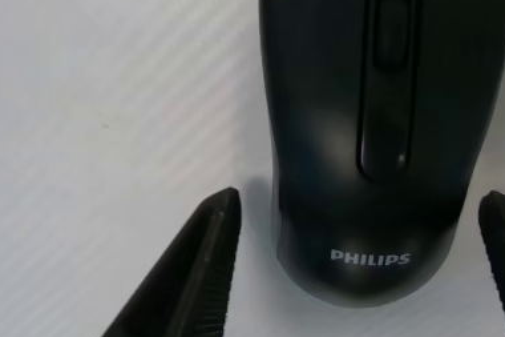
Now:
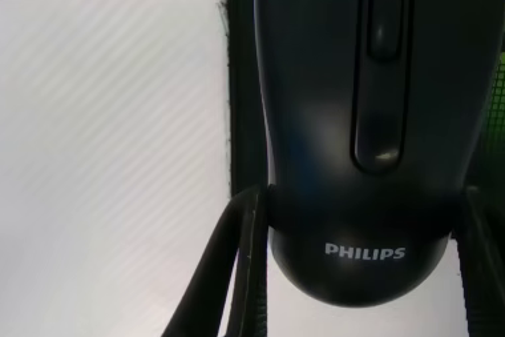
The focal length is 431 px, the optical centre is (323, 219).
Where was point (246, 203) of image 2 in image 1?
on the gripper
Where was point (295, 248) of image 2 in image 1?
on the gripper
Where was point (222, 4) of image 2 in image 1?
out of view
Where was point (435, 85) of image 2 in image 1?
on the gripper
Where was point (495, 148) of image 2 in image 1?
out of view
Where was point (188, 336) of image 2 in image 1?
on the gripper
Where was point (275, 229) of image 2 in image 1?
on the gripper
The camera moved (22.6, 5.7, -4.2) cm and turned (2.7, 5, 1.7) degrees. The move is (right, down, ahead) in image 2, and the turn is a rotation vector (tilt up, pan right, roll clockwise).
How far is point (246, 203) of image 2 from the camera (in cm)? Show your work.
Same point in image 1: it moves with the camera, so can't triangulate
Estimated depth ≈ 11.3 cm
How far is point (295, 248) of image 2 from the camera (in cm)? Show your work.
Same point in image 1: it moves with the camera, so can't triangulate
Estimated depth ≈ 11.5 cm
